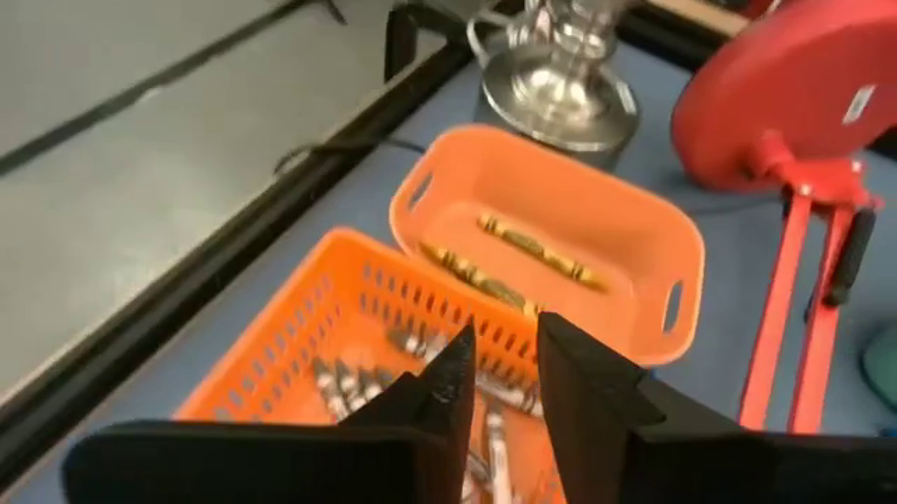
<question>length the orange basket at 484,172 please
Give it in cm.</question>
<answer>I'd put the orange basket at 484,172 at 16.0 centimeters.</answer>
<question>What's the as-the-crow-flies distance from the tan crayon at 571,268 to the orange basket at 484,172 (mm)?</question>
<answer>80 millimeters</answer>
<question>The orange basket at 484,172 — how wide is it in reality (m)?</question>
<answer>Approximately 0.083 meters.</answer>
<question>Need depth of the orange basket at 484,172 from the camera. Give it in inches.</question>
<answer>It's roughly 11.2 inches from the lens.</answer>
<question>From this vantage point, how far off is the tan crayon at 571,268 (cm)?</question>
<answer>The depth is 28.0 centimeters.</answer>
